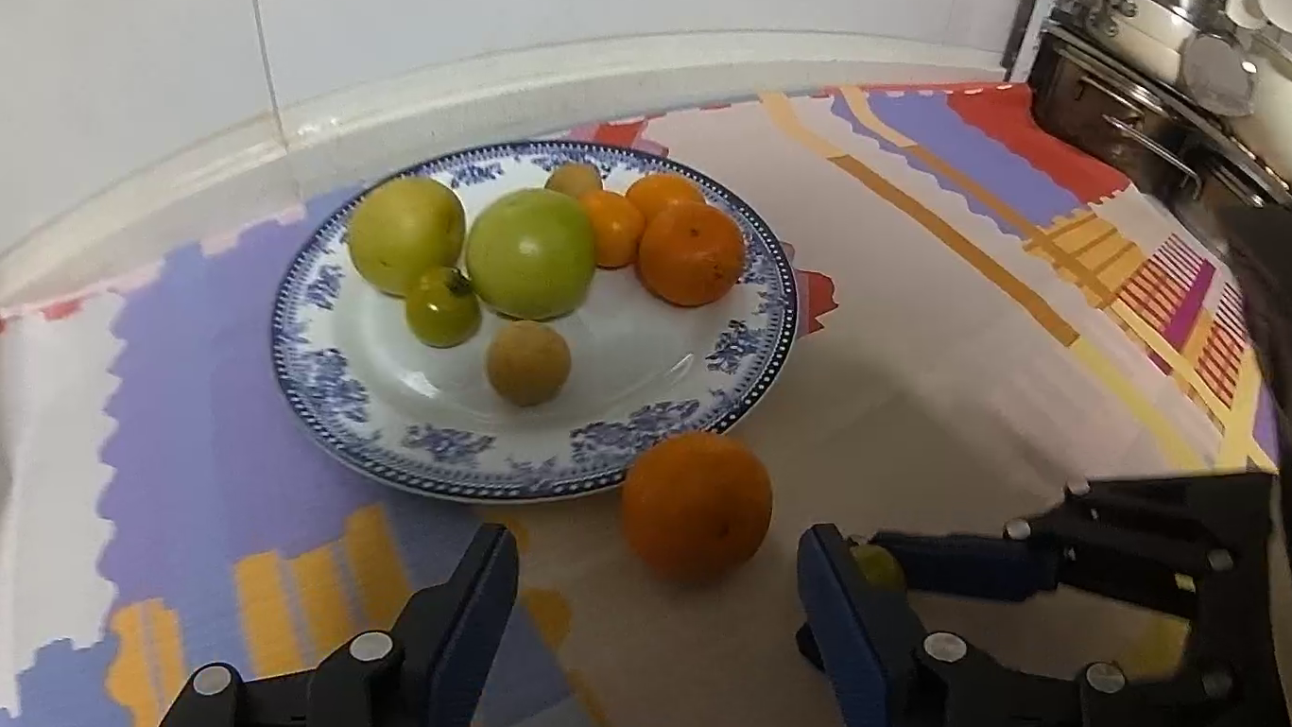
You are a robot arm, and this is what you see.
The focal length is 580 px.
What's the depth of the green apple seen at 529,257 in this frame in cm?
19.3 cm

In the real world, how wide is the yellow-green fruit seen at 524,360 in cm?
2.7 cm

